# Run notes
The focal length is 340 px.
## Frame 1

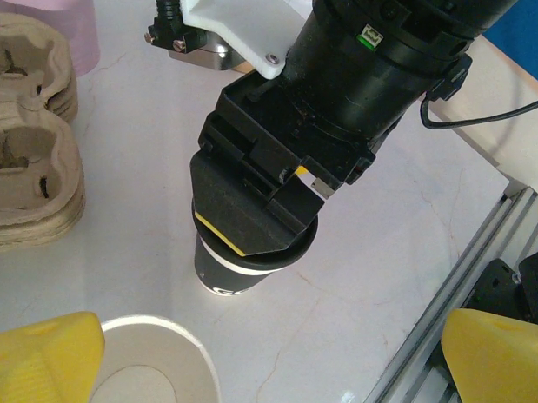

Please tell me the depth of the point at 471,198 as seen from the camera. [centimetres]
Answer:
52.4 cm.
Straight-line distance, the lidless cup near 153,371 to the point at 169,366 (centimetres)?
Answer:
3.0 cm.
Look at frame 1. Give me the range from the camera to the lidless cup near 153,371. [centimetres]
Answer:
25.6 cm.
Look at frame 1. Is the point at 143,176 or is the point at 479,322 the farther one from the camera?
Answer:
The point at 143,176.
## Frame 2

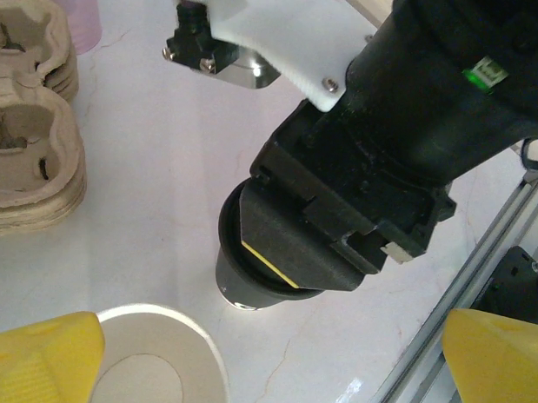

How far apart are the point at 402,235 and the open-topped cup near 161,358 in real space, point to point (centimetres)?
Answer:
21.1 cm.
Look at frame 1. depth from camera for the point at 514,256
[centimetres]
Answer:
48.7 cm.
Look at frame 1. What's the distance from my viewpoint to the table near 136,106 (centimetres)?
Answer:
40.8 cm.
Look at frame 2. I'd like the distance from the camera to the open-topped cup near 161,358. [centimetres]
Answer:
24.6 cm.
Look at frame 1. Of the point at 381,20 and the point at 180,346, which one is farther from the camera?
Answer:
The point at 180,346.
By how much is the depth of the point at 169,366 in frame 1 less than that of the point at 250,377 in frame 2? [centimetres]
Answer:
4.3 cm.
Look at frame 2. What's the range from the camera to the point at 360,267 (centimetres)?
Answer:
12.8 cm.
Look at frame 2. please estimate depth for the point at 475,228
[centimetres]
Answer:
44.6 cm.
